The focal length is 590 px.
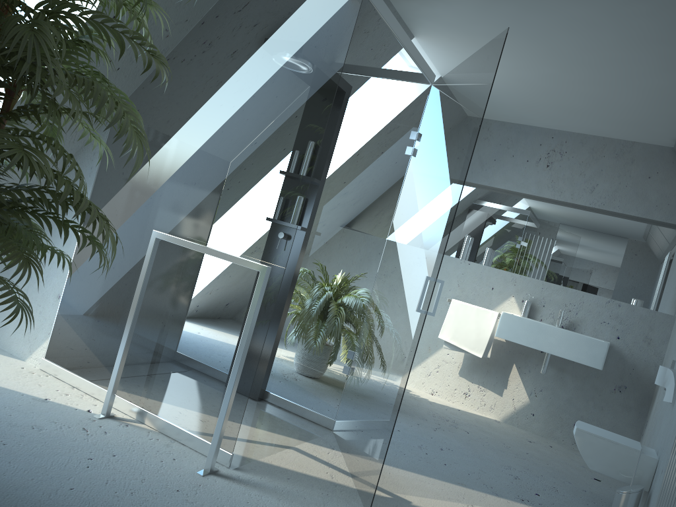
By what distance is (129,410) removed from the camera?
2.70 meters

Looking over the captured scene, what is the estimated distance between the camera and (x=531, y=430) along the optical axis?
188 inches

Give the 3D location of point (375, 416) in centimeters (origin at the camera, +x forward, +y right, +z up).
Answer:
(263, 17, -73)

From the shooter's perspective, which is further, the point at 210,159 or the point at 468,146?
the point at 210,159

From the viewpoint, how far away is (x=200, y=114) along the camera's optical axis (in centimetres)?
273

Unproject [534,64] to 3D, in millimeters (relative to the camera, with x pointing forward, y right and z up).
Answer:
(3771, 1265, 1218)

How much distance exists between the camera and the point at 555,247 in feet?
16.4

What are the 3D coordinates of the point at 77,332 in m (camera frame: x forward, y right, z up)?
(2.90, -1.29, -0.39)

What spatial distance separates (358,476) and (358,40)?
2.50 metres

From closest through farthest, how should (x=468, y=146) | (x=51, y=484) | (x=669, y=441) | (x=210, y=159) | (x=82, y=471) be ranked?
(x=51, y=484), (x=82, y=471), (x=468, y=146), (x=210, y=159), (x=669, y=441)

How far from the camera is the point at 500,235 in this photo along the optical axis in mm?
5193

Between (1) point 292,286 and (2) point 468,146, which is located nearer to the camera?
(2) point 468,146

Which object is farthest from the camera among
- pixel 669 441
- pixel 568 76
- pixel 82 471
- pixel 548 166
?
pixel 548 166

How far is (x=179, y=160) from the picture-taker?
108 inches

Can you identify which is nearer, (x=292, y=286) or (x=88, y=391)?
(x=88, y=391)

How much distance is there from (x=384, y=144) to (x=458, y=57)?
3.55ft

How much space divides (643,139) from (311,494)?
3.83 m

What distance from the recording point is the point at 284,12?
2596mm

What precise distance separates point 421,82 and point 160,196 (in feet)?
5.28

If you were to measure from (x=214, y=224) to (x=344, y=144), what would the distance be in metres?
1.20

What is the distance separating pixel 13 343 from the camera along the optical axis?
3.09 metres

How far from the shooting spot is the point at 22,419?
2.34m

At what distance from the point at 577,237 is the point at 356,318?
99.0 inches
